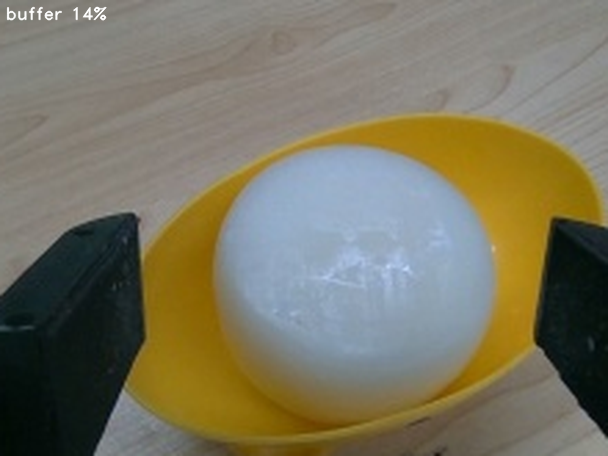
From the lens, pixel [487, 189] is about 17.5 cm away.
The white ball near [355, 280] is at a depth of 13.0 cm.
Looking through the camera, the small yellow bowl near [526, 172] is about 17.0 cm away.
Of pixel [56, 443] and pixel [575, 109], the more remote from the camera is pixel [575, 109].
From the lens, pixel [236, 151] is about 23.0 cm away.
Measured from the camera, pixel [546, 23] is 27.9 cm away.
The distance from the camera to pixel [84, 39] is 25.9 cm.
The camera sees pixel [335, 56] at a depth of 26.1 cm.
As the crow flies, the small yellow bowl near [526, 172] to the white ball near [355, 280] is 7.1 cm.
